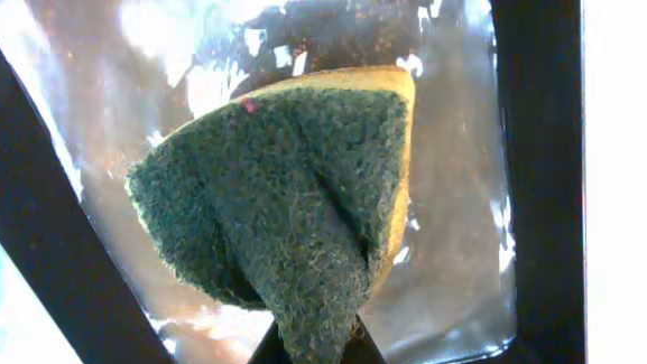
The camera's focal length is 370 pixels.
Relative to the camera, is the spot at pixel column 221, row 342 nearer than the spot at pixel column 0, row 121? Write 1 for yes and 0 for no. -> 0
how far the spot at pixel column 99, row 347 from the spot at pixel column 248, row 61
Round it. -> 5in
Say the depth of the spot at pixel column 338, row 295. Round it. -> 3in
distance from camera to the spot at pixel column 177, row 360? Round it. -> 7in
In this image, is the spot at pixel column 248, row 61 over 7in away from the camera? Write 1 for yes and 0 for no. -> 0
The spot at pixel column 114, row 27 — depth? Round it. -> 5in
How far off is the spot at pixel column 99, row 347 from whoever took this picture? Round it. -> 6in
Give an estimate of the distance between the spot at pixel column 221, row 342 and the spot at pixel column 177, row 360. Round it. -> 1in
